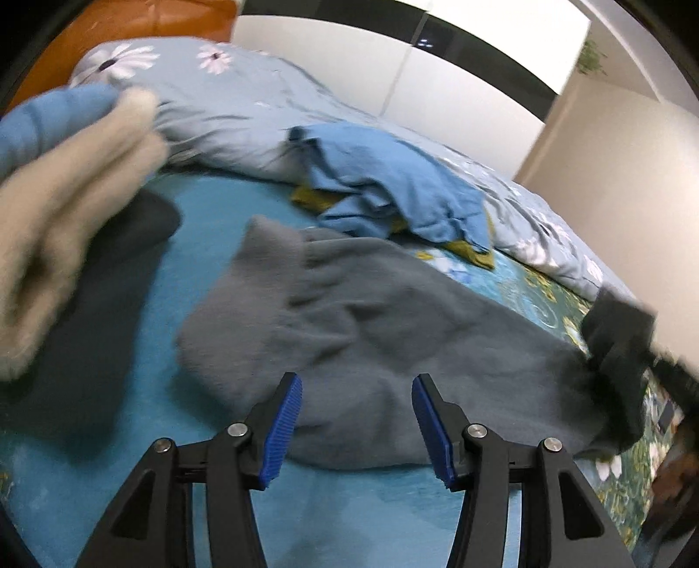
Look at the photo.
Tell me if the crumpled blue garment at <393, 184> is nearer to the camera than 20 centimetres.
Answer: no
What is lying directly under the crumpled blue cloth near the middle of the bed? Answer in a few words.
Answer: a mustard-yellow cloth
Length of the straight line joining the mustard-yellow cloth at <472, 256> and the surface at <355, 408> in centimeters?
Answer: 32.4 centimetres
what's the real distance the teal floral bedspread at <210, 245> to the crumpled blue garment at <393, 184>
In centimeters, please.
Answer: 22.1 centimetres
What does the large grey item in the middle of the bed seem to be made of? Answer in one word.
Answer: fabric
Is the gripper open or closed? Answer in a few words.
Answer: It is open
